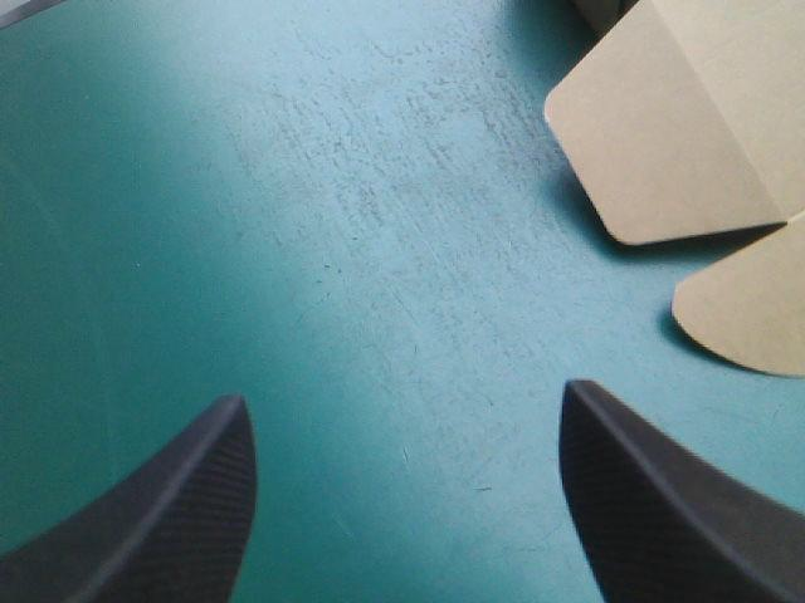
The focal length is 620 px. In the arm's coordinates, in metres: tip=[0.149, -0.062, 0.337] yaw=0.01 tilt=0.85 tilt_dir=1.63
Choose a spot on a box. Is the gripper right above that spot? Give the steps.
Box: at (684, 138)
Going straight down, the gripper lands at: (433, 544)
Offset right in the picture: about 0.159 m
Offset up in the picture: about 0.206 m
Picture right, in the arm's axes = (cos(yaw), sin(yaw)) = (cos(0.01), sin(0.01)) = (1.000, 0.010)
Picture up, in the arm's axes = (-sin(yaw), cos(yaw)) = (-0.010, 1.000)
Move = offset right * picture right + offset up * picture up = 0.159 * (1.000, 0.010) + 0.206 * (-0.010, 1.000) = (0.157, 0.208) m
Target = tip + move = (0.149, -0.062) + (0.157, 0.208) = (0.306, 0.146) m
Distance to move = sqrt(0.157^2 + 0.208^2) = 0.261 m
Lined up (within 0.02 m)? 0.261 >= 0.02, so no
